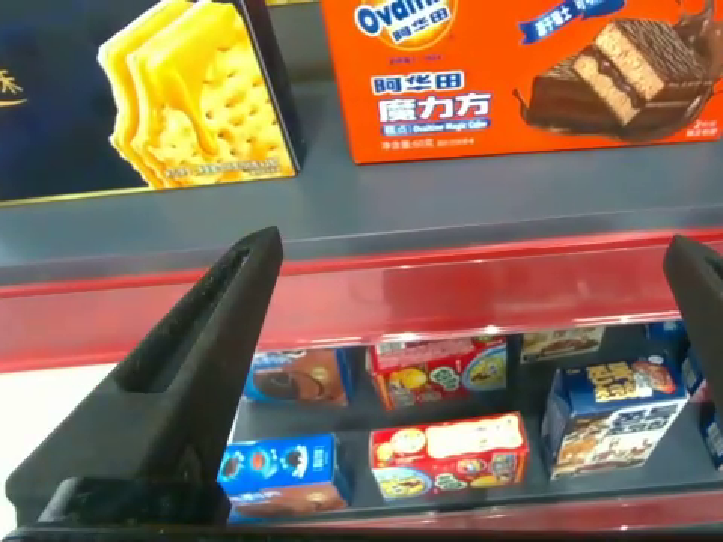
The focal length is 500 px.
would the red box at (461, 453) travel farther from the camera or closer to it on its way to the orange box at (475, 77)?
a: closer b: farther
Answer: a
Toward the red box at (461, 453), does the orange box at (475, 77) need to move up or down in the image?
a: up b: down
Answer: b
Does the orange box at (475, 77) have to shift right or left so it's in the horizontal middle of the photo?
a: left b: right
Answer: a
